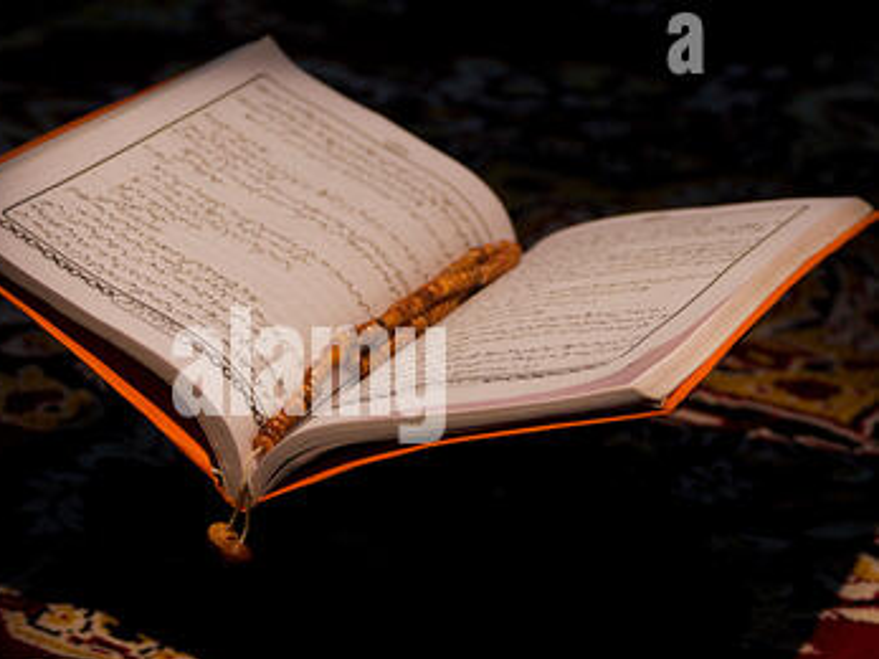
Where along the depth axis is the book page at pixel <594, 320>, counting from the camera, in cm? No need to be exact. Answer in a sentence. In camera coordinates, the book page at pixel <594, 320> has a depth of 61 centimeters.
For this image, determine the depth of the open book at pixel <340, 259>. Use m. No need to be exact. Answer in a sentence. In camera coordinates, the open book at pixel <340, 259> has a depth of 0.67 meters.
